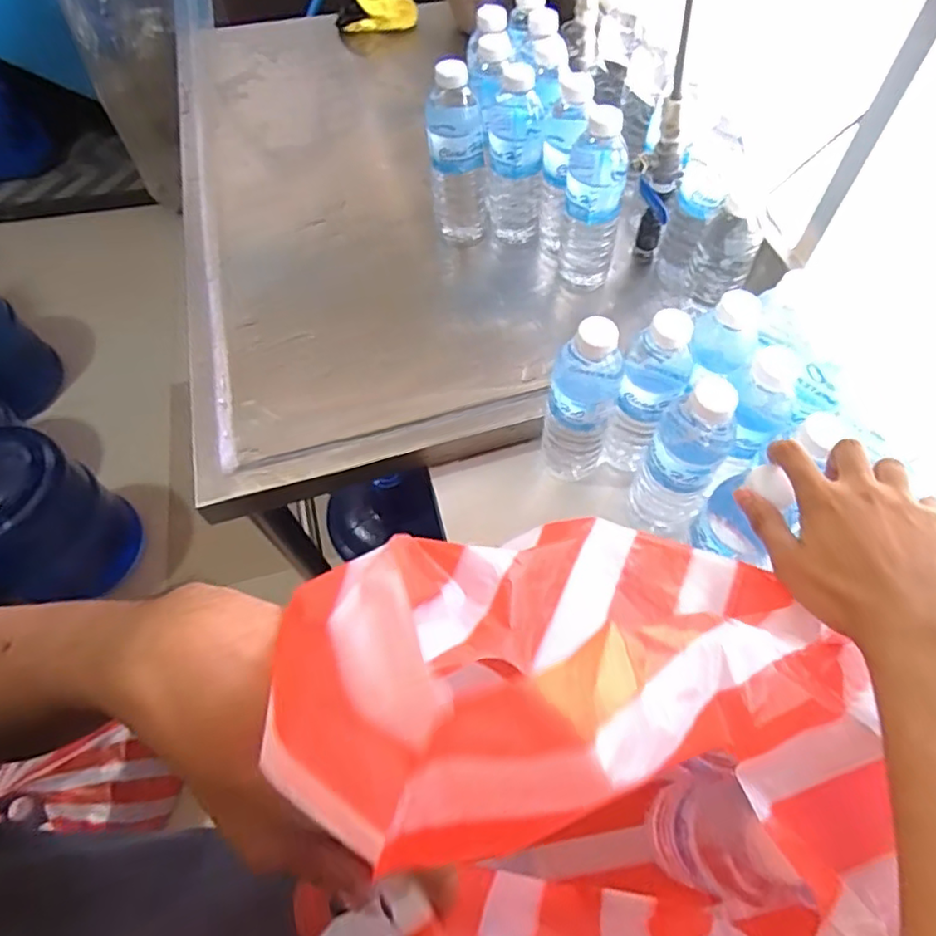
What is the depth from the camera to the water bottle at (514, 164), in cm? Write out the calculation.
Opposite edges: (514, 61), (514, 245)
True size across the line of sight ≈ 20.8 cm
Apparent size = 245 - 61 = 184 px
Focal length ≈ 610 px
Distance = focal length · true size / apparent size = 610 · 20.8 / 184 = 69.0 cm
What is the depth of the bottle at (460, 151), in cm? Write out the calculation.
Opposite edges: (446, 58), (467, 243)
True size across the line of sight ≈ 21.1 cm
Apparent size = √((467 - 446)² + (243 - 58)²) = 186 px
Distance = focal length · true size / apparent size = 610 · 21.1 / 186 = 69.2 cm
